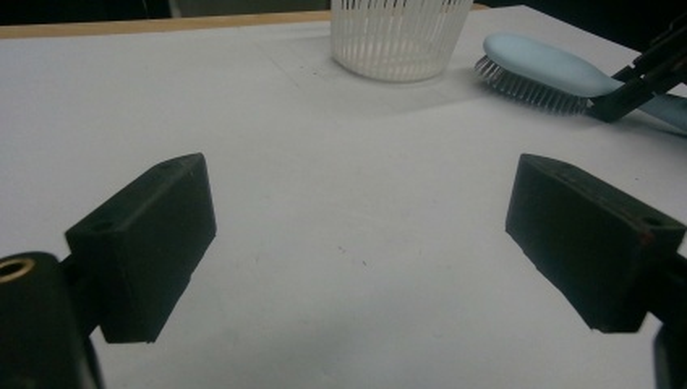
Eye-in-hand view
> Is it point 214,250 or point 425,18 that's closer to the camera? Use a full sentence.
Between point 214,250 and point 425,18, the one that comes first in depth is point 214,250.
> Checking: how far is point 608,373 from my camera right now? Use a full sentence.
The z-distance from the camera to point 608,373 is 0.151 meters.
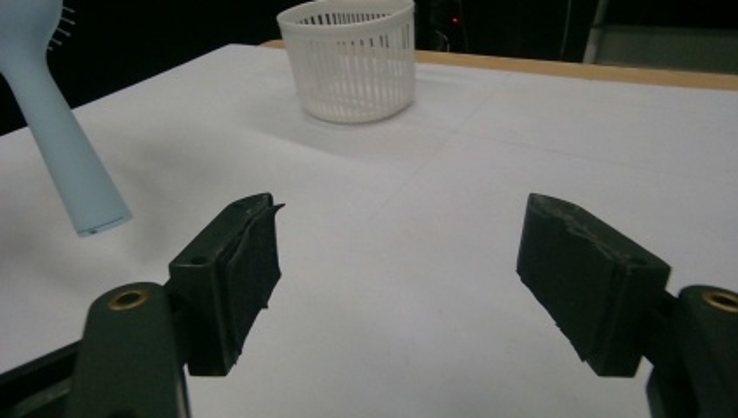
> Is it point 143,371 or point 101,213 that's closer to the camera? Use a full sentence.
Between point 143,371 and point 101,213, the one that comes first in depth is point 143,371.
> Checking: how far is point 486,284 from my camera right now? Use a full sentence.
The z-distance from the camera to point 486,284 is 0.205 meters.
